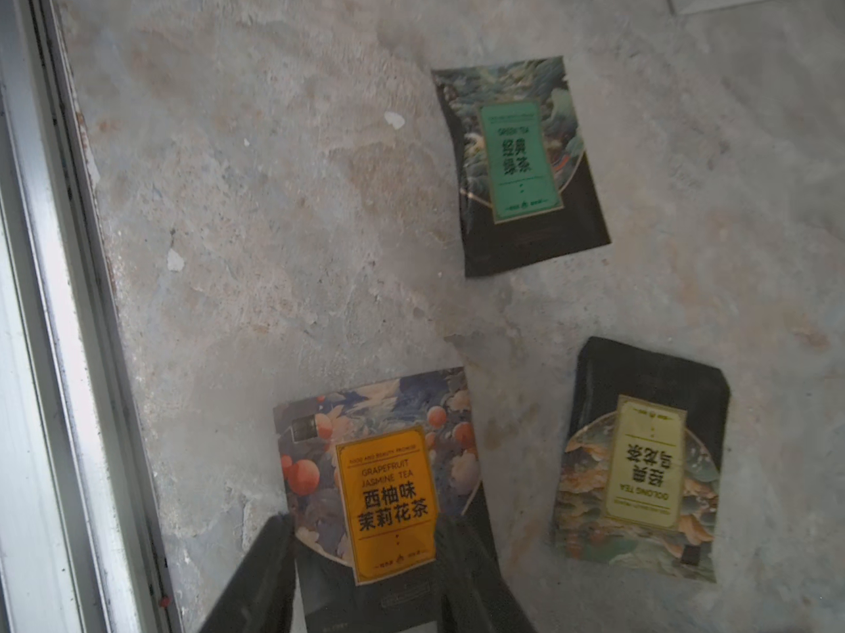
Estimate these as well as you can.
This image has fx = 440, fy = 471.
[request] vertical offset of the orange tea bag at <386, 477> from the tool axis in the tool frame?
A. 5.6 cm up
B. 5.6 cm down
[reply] B. 5.6 cm down
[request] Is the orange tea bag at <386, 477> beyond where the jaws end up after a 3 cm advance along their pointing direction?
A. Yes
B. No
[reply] A. Yes
